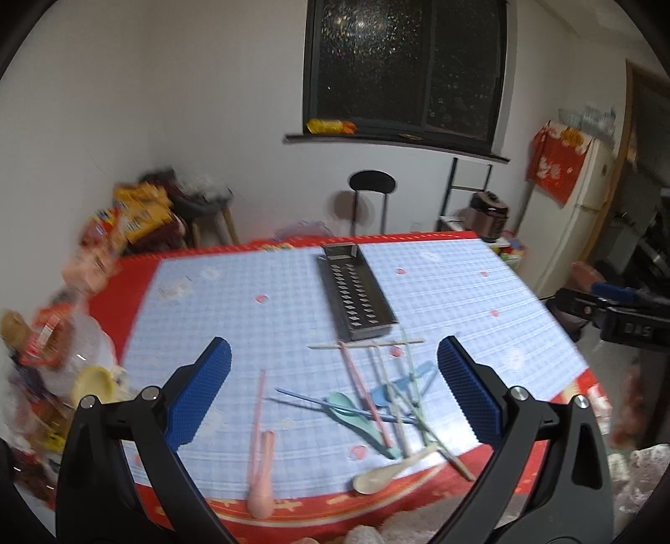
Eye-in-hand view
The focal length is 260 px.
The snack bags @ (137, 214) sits 76 centimetres from the camera.
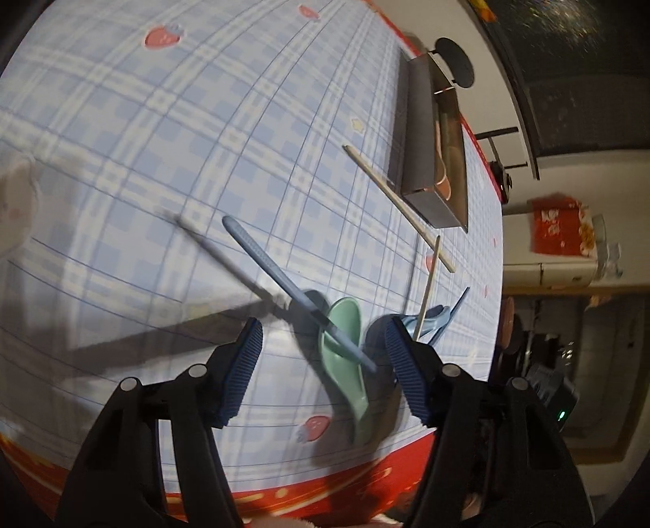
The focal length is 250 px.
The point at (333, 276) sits 17 centimetres from the camera.
